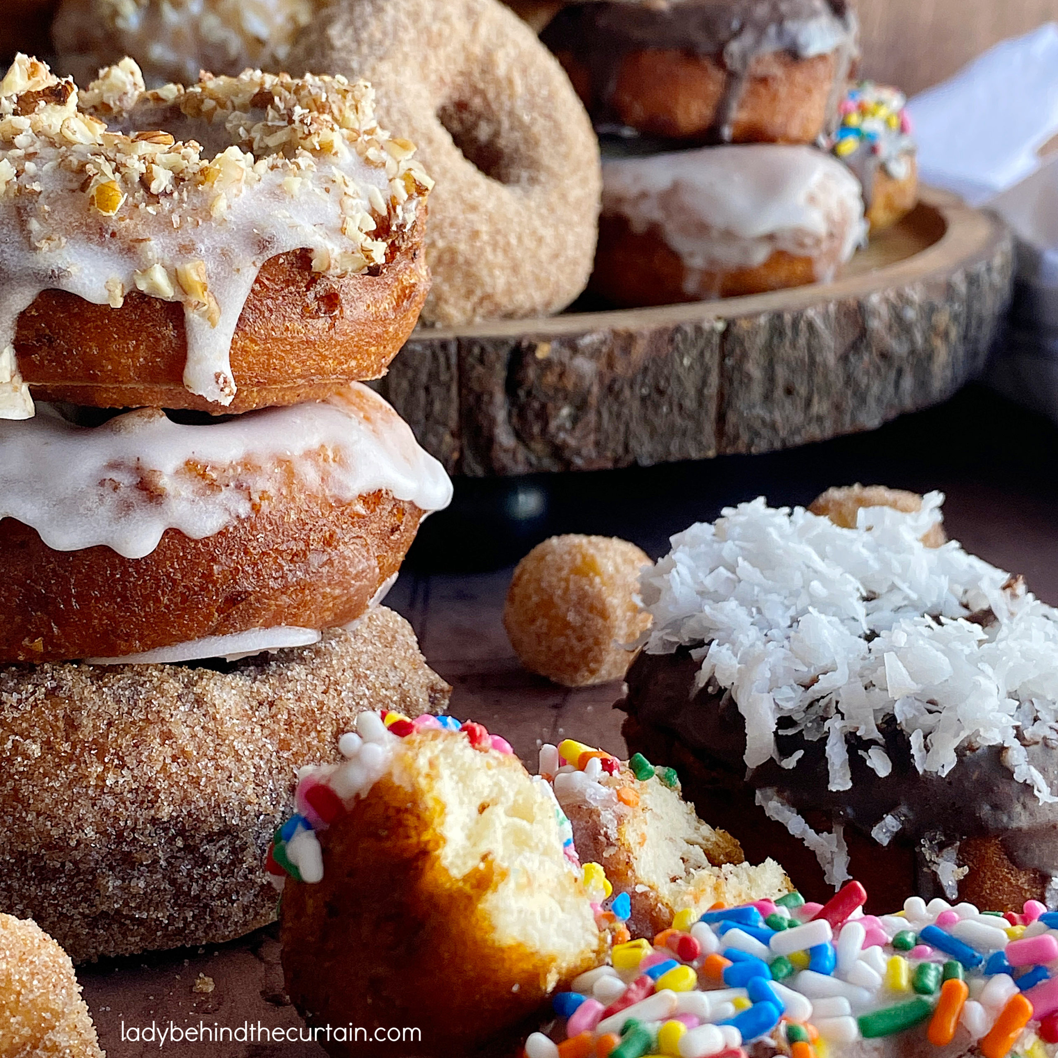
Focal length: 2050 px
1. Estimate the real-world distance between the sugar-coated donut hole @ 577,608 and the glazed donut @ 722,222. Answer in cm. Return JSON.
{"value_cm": 15.1}
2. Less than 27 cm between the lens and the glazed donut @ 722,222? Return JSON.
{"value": false}
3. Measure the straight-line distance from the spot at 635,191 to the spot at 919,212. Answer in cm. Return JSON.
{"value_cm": 15.5}
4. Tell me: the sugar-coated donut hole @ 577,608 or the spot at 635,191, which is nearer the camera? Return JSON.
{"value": "sugar-coated donut hole @ 577,608"}
